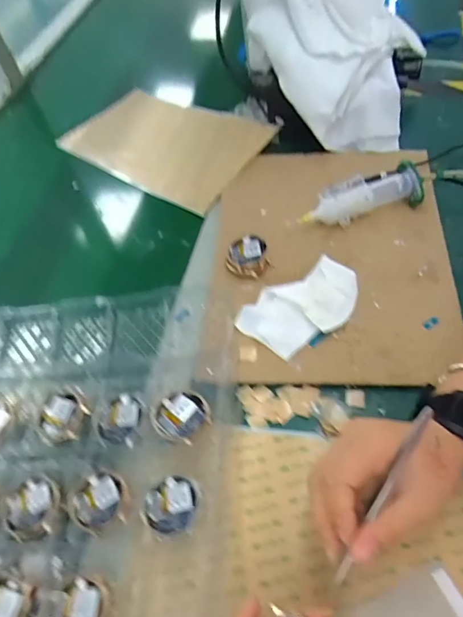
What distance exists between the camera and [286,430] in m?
0.35

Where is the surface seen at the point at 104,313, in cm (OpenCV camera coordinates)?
(-12.6, 0.8, 44.3)

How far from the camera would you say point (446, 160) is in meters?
0.53

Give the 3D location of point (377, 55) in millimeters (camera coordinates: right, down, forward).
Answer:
(178, -301, 528)

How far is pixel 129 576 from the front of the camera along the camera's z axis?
302 mm

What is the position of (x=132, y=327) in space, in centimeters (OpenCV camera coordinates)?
(-9.7, 2.2, 43.6)

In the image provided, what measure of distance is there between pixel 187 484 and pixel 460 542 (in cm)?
20.9

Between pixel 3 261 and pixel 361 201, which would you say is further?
pixel 3 261

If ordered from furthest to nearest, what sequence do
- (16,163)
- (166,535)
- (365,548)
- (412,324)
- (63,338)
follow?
(16,163) → (63,338) → (412,324) → (166,535) → (365,548)

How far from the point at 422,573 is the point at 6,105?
2.795 ft

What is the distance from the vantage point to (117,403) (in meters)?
0.36

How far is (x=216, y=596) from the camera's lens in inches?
11.24

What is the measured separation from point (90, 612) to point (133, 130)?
57.7 cm

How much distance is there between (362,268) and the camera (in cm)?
43.6

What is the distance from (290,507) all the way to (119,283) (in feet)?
2.42

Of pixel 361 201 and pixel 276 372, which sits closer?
pixel 276 372

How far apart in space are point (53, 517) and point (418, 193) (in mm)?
467

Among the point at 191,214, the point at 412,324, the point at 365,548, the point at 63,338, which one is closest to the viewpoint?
the point at 365,548

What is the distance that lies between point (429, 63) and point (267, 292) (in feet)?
1.49

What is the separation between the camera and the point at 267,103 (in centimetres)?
59.7

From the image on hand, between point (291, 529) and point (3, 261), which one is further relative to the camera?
point (3, 261)

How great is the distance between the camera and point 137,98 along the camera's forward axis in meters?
0.62

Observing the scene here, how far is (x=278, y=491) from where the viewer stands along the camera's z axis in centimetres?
32.5
